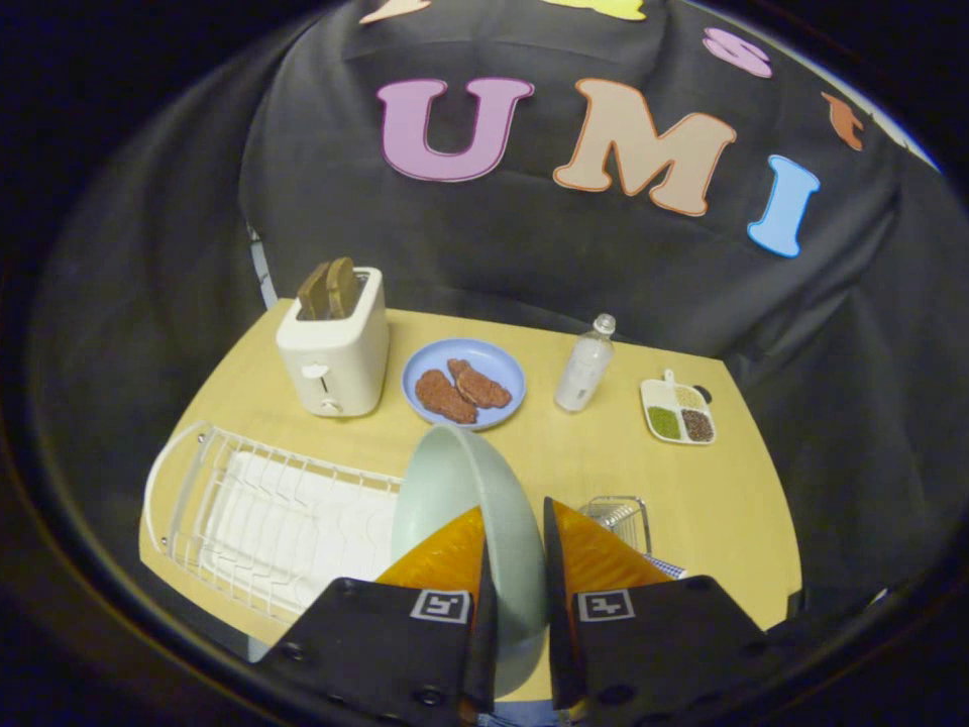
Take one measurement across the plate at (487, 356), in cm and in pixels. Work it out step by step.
Physical span ≈ 21.5 cm
Edges: (402, 384), (525, 384)
Apparent span = 525 − 402 = 123 px
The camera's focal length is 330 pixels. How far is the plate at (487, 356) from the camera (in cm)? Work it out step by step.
Distance from the camera = focal length × physical span / apparent span = 330 × 21.5 / 123 = 57.7 cm
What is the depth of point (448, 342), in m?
0.616
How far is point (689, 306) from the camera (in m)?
0.777
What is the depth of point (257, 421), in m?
0.419
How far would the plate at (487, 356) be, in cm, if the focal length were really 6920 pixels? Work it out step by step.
Distance from the camera = focal length × physical span / apparent span = 6920 × 21.5 / 123 = 1209.6 cm
